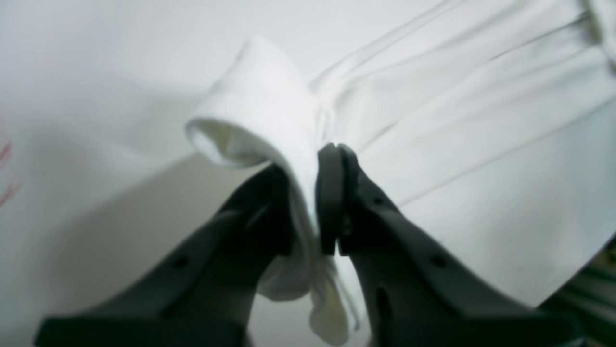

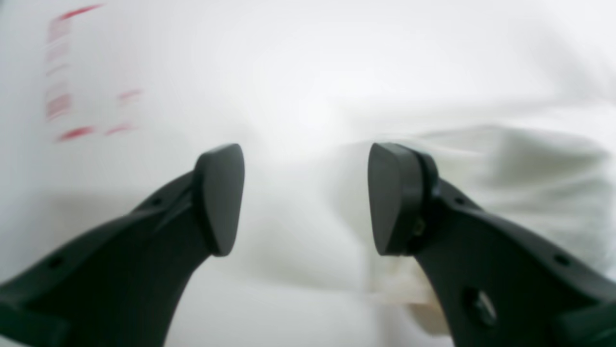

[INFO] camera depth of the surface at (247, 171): 10 inches
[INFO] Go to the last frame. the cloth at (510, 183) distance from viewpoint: 9 inches
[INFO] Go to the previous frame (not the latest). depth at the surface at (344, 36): 9 inches
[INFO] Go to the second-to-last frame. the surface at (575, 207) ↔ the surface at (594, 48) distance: 6 inches
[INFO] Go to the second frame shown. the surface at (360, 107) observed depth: 10 inches
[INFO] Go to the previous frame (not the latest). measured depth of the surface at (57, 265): 9 inches
